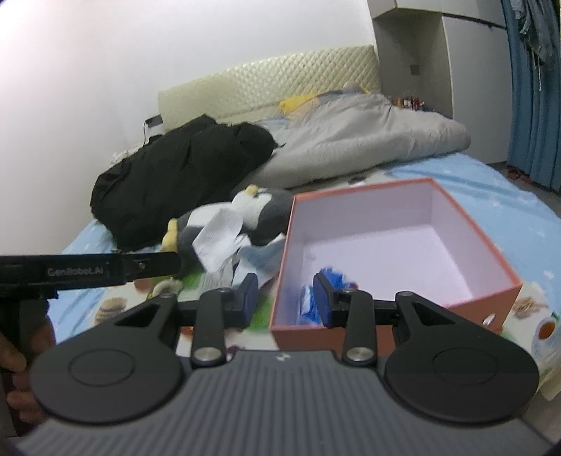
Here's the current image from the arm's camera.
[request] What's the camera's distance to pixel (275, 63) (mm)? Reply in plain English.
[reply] Maybe 1756 millimeters.
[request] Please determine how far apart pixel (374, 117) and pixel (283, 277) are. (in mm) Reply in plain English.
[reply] Close to 1094 millimeters.
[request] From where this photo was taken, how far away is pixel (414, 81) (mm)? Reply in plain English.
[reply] Approximately 1779 millimeters.
